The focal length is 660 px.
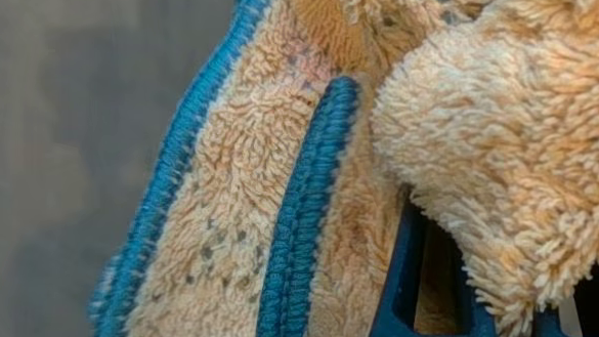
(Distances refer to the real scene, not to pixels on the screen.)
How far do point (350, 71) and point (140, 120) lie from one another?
5.7 cm

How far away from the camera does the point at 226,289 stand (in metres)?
0.116

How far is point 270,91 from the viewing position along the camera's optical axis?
117 mm

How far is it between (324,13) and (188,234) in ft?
0.143

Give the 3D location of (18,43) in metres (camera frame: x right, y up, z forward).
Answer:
(-0.055, 0.025, 0.146)

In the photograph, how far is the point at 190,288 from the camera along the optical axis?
4.62 inches

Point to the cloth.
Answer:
[520, 49]

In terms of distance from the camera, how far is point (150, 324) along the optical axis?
4.68 inches

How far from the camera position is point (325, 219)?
11.1 cm

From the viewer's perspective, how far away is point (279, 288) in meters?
0.114

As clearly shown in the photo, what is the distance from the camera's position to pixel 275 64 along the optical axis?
0.117 meters

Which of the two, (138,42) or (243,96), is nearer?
(243,96)

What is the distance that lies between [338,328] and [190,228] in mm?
30

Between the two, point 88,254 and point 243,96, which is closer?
point 243,96

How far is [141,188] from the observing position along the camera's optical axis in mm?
158

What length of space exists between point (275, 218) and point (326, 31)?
3.3cm

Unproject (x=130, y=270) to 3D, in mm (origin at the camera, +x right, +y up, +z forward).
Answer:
(-27, -17, 119)
